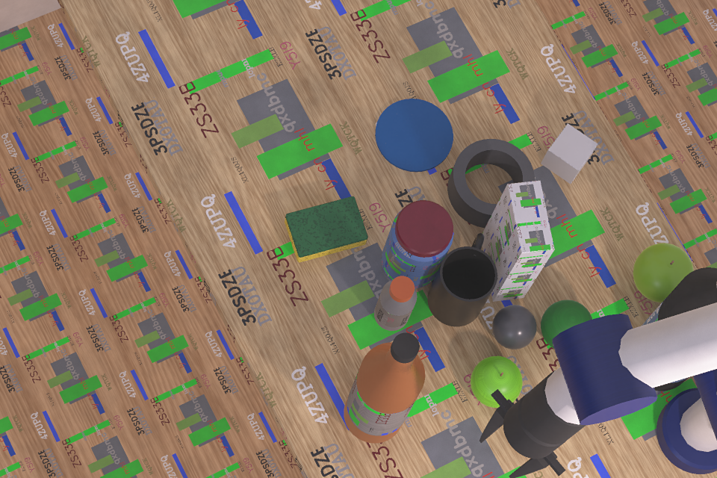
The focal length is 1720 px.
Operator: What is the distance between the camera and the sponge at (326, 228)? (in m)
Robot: 2.21 meters.
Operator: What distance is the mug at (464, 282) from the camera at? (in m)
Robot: 2.23 meters.
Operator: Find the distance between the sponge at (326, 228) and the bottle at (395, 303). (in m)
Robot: 0.16 meters.
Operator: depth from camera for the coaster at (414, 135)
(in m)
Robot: 2.29 meters.
